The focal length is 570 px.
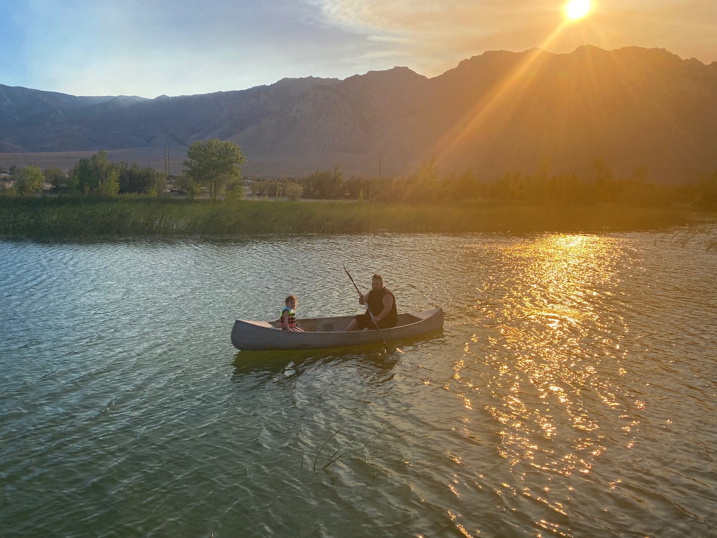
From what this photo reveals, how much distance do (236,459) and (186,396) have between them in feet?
10.0

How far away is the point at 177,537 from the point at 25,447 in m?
4.04

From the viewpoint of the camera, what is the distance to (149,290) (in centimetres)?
2256

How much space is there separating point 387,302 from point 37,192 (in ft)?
179

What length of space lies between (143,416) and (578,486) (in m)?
7.85

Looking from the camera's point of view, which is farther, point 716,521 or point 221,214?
point 221,214

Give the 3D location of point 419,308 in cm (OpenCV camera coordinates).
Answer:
(216, 138, 1994)

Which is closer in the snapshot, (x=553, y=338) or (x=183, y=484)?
(x=183, y=484)

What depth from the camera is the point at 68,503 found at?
8234 millimetres

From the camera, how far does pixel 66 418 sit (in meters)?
10.8

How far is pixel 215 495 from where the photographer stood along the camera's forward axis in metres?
8.46

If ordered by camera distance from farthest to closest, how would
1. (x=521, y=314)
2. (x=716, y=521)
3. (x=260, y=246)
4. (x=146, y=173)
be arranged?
(x=146, y=173), (x=260, y=246), (x=521, y=314), (x=716, y=521)

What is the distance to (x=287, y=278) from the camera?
25000 millimetres

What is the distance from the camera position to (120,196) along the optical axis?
48469mm

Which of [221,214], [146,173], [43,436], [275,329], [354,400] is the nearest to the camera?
[43,436]

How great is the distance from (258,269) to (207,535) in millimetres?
20382

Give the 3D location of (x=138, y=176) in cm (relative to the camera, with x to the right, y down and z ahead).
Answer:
(-2802, -1178, 7219)

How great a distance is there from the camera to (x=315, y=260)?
99.3 ft

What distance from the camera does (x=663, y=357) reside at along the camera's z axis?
580 inches

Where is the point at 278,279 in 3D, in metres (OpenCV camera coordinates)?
(-3.52, 0.46, 24.75)

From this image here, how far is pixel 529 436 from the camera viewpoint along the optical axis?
33.9 ft

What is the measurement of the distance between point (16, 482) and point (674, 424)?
37.6 feet

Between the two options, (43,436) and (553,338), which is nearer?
(43,436)
